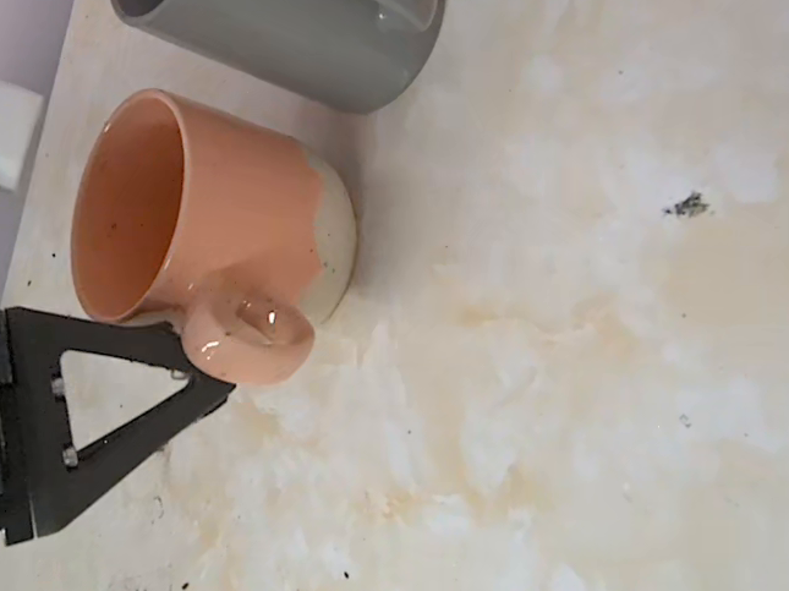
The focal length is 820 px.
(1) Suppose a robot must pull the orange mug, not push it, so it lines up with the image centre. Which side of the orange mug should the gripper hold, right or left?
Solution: Right.
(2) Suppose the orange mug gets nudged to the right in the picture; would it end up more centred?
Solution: Yes.
